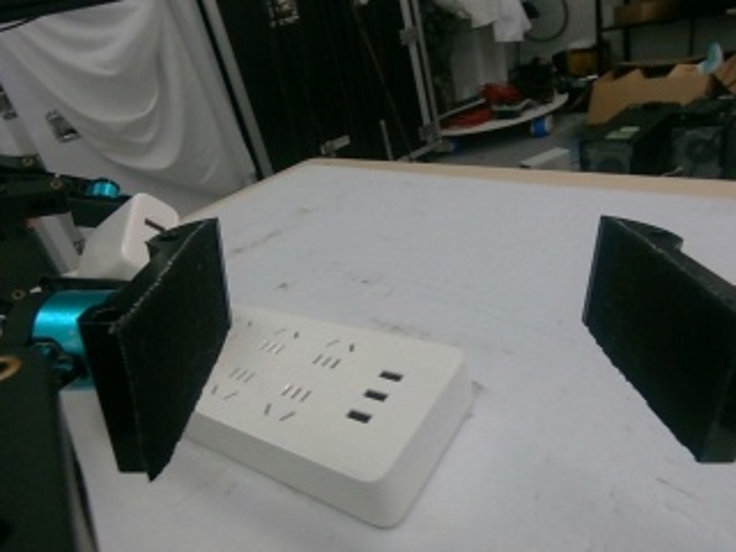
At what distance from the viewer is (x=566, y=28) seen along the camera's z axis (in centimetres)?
310.5

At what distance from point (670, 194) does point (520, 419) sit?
27.0cm

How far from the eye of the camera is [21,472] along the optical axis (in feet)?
0.16

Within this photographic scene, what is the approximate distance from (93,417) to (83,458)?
0.04 m

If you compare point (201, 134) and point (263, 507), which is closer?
point (263, 507)

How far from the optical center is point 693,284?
7.9 cm

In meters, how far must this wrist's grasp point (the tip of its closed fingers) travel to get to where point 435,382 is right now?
0.13

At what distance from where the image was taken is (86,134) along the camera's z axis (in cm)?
161.4

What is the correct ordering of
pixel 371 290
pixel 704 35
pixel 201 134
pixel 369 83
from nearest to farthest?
pixel 371 290 < pixel 201 134 < pixel 369 83 < pixel 704 35

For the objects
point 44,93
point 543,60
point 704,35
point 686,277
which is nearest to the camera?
point 686,277

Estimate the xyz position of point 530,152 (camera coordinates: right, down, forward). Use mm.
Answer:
(871, -662, 2681)

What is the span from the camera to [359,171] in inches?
26.32

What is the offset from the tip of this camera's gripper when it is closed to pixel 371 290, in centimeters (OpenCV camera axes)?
(-0.6, 0.5, 26.6)

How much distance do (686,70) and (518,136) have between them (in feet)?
3.16

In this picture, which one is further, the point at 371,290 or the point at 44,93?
the point at 44,93

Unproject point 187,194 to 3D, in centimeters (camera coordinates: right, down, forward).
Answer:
(-67.4, -30.5, 186.3)

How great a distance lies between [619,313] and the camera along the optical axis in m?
0.10

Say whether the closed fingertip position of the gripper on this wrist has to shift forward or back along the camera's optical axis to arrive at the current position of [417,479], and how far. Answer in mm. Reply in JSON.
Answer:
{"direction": "forward", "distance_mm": 99}

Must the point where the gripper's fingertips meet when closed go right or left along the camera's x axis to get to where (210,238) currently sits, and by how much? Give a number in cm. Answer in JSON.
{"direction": "left", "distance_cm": 4.2}

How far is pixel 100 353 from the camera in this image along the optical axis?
7.1 centimetres

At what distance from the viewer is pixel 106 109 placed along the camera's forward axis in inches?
63.99

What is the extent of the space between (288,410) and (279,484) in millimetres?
36

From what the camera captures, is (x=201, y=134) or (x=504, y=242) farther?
(x=201, y=134)

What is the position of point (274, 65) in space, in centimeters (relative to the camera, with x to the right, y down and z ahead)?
(-35.1, -79.3, 187.6)

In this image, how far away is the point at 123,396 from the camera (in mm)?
73

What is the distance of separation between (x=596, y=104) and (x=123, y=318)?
8.949 feet

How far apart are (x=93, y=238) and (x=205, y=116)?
1.70m
